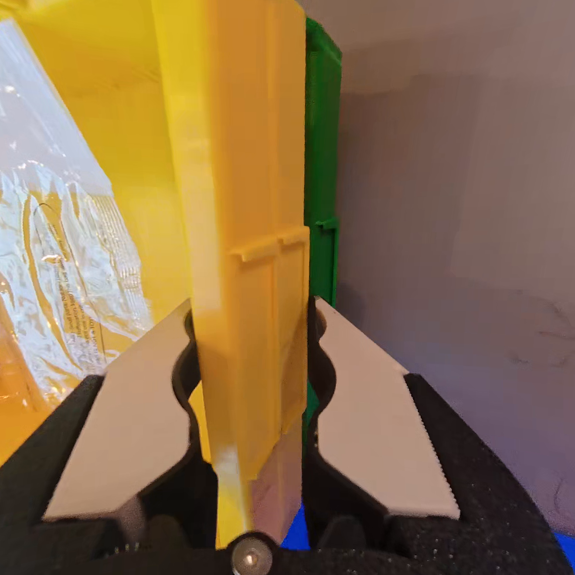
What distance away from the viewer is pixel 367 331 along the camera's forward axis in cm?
20.4

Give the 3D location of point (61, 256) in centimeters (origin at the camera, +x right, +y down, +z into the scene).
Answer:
(-12.5, -1.6, 18.8)

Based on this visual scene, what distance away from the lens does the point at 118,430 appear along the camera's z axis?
71 mm

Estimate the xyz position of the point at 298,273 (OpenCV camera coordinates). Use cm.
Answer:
(0.3, -0.4, 12.7)

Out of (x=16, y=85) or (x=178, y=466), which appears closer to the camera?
(x=178, y=466)

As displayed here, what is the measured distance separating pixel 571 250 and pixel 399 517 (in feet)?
0.49

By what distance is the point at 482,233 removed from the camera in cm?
17.1

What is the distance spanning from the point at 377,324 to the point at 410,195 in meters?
0.07

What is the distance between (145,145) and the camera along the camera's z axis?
157mm

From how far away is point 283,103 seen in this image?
4.30 inches

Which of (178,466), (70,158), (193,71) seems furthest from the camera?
(70,158)

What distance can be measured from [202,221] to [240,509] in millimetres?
101

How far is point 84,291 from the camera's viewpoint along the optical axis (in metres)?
0.19

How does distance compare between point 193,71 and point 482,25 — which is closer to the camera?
point 193,71

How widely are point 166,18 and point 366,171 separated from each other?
11.9 cm

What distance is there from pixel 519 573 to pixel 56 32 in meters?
0.18

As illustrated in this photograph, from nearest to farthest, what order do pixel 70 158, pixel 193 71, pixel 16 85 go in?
pixel 193 71 < pixel 16 85 < pixel 70 158

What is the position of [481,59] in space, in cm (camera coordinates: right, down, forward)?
(7.4, -8.6, 15.8)

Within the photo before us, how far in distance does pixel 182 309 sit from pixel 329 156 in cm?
8.5

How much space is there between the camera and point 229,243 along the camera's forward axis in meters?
0.09

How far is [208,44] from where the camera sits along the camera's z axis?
8.3 cm

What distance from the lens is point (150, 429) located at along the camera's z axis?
7.2 centimetres

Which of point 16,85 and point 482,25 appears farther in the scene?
point 482,25
